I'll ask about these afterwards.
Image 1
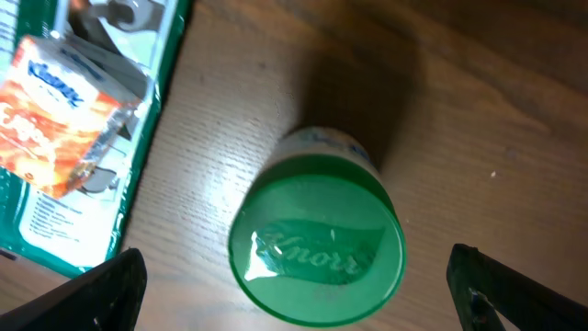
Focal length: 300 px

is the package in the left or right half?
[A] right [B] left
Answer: [B] left
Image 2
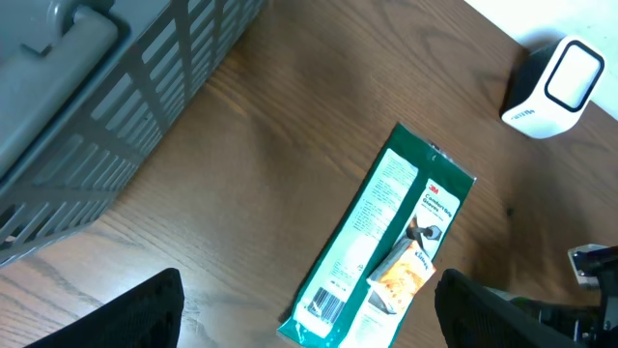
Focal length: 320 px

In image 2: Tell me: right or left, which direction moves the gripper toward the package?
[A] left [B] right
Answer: [B] right
